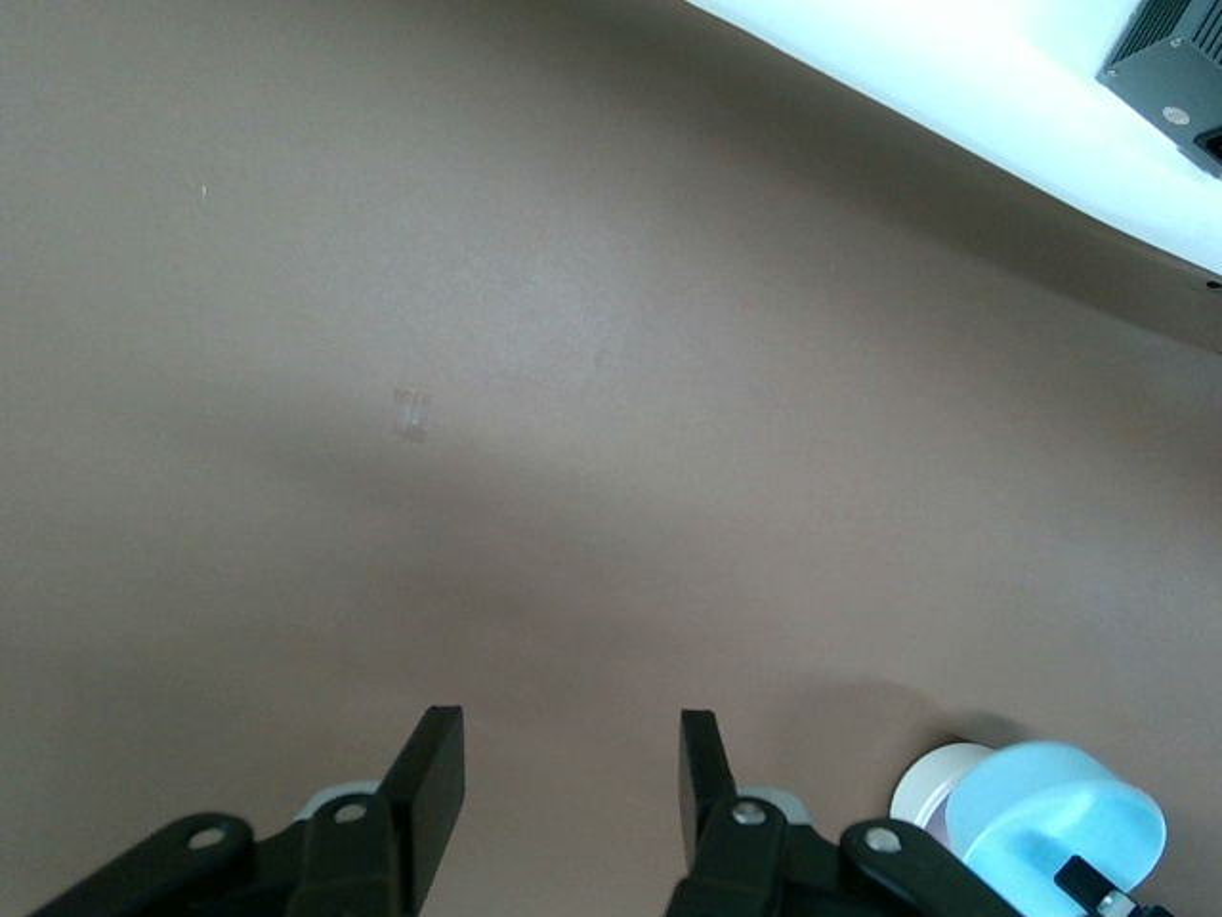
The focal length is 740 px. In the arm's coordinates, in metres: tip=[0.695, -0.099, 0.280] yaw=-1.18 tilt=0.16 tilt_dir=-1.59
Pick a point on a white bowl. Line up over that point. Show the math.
White bowl: pixel (936, 789)
Going straight down, the gripper lands at: (529, 499)
Offset right in the image ≈ 0.251 m
Offset up in the image ≈ -0.193 m
Image right, in the arm's axes = (cos(yaw), sin(yaw)) = (cos(-1.18), sin(-1.18)) = (0.381, -0.925)
Image up, in the arm's axes = (-sin(yaw), cos(yaw)) = (0.925, 0.381)
Move = offset right · image right + offset up · image up = 0.251 · (0.381, -0.925) + (-0.193) · (0.925, 0.381) = (-0.083, -0.306) m
Target = tip + move = (0.695, -0.099) + (-0.083, -0.306) = (0.612, -0.405) m
Distance to move = √((-0.083)² + (-0.306)²) = 0.317 m
Lined up already (within 0.02 m)? 0.317 ≥ 0.02, so no
